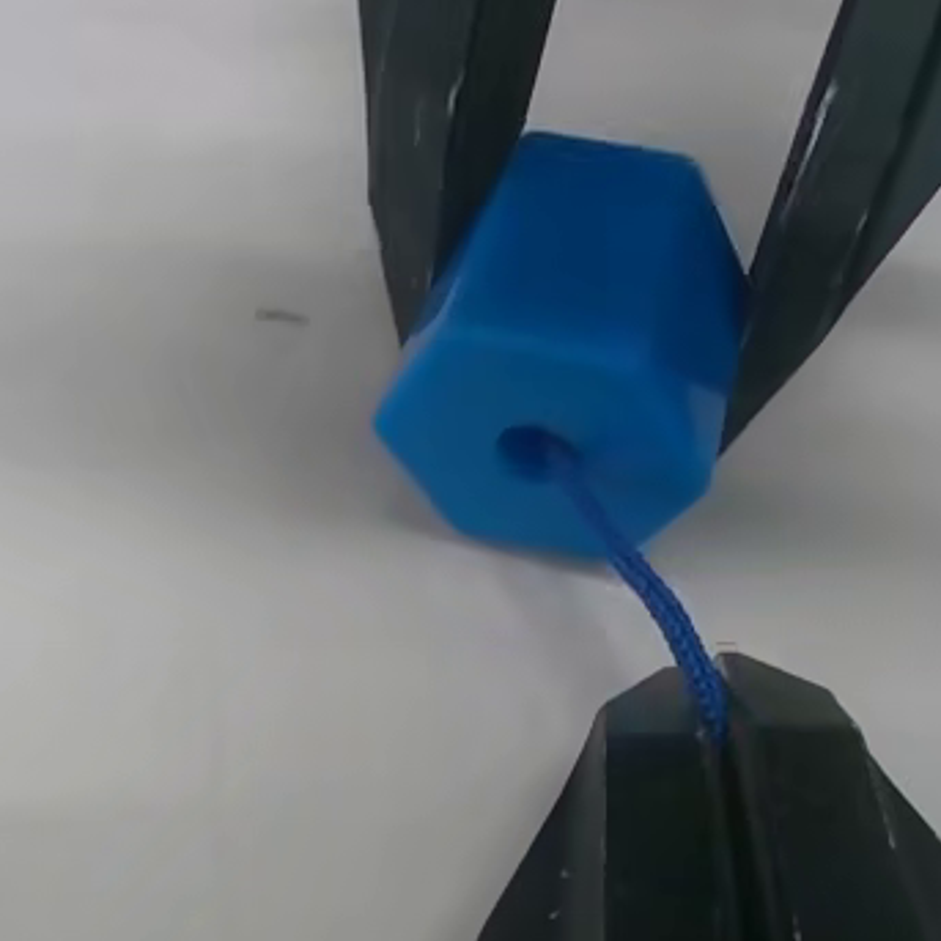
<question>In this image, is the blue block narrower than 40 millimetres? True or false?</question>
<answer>true</answer>
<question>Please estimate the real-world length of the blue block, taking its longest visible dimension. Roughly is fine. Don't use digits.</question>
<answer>forty millimetres</answer>
